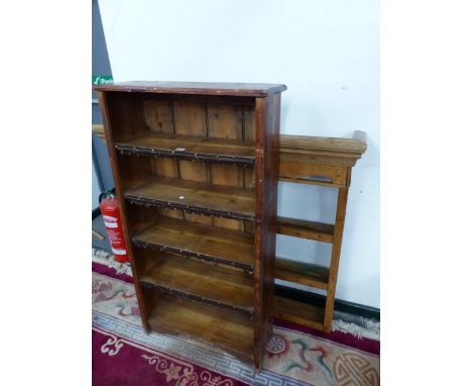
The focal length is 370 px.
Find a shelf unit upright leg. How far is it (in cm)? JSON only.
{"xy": [335, 255], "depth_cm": 192.2}
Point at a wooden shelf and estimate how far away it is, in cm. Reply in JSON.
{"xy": [191, 148], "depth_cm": 163.2}
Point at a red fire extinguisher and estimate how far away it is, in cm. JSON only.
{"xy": [113, 225], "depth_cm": 267.9}
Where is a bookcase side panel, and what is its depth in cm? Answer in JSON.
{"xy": [264, 219], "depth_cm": 160.8}
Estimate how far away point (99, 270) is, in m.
2.793
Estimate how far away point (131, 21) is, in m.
2.021
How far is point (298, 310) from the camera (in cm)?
224.9
